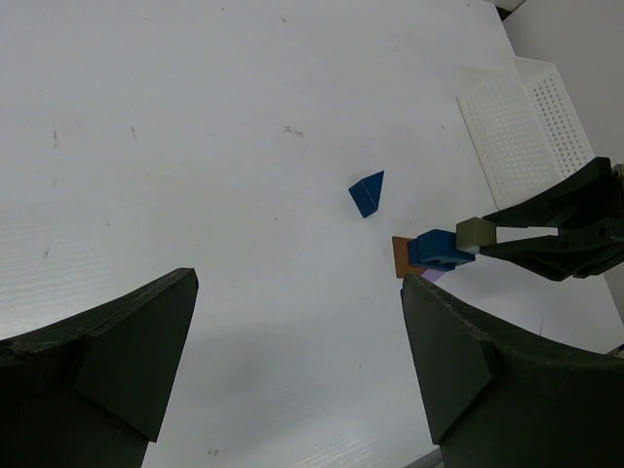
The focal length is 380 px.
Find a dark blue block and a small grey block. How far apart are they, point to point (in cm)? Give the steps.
Dark blue block: pixel (365, 192), depth ≈ 44.2 cm
Small grey block: pixel (475, 233), depth ≈ 38.5 cm
Gap across the image ≈ 11.4 cm
Depth gap = 44.2 - 38.5 = 5.7 cm
Distance = sqrt(gap across the image^2 + depth gap^2) = sqrt(11.4^2 + 5.7^2) = 12.7 cm
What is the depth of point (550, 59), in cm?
75.5
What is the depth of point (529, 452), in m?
0.067
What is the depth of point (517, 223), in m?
0.391
